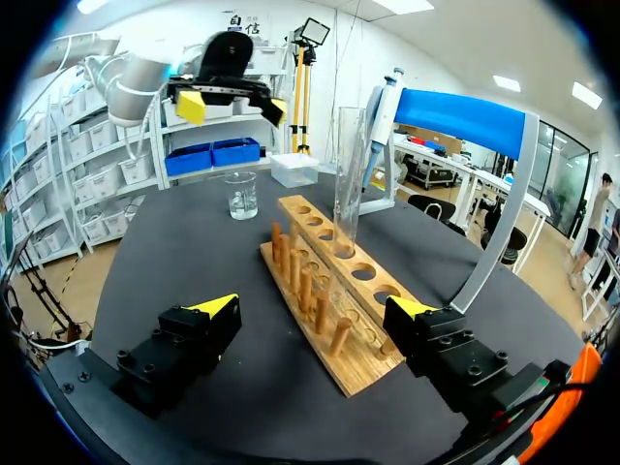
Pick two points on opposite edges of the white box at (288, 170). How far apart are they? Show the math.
Physical size ≈ 13.8 cm
Edges: (271, 170), (318, 170)
Size in pixels = 318 − 271 = 47 px
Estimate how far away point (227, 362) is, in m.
0.158
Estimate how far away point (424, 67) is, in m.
2.574
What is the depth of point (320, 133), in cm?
242.6
